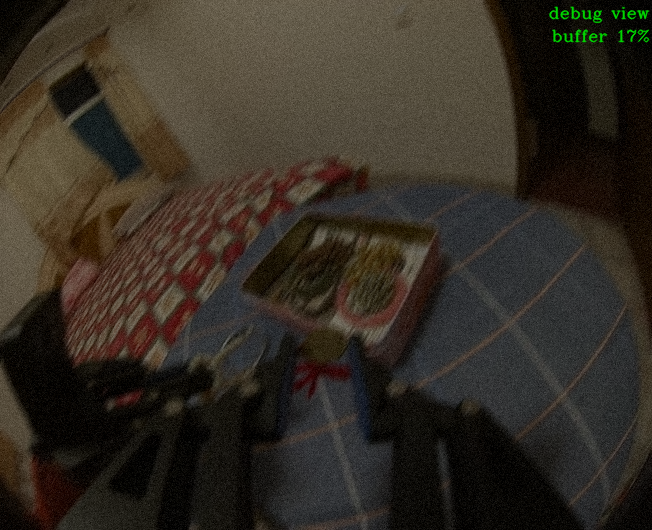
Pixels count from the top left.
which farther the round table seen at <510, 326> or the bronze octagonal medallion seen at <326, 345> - The round table
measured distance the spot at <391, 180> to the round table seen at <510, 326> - 150.0 cm
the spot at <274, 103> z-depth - 144.9 cm
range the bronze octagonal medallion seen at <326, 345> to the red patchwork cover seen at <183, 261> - 52.4 cm
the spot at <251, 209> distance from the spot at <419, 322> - 44.0 cm
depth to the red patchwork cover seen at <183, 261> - 52.9 cm
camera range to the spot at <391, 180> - 147.9 cm
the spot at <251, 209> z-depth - 53.0 cm
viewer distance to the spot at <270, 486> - 16.2 cm
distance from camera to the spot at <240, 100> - 155.1 cm
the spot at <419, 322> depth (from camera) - 22.4 cm
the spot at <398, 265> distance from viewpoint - 27.9 cm
